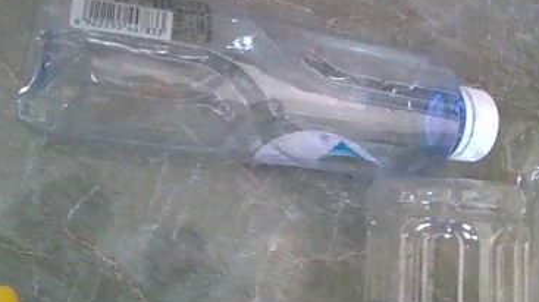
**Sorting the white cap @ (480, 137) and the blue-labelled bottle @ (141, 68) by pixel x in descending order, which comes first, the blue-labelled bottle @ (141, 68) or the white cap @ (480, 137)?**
The white cap.

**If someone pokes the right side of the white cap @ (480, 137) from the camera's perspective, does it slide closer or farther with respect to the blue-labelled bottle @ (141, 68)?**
Closer.

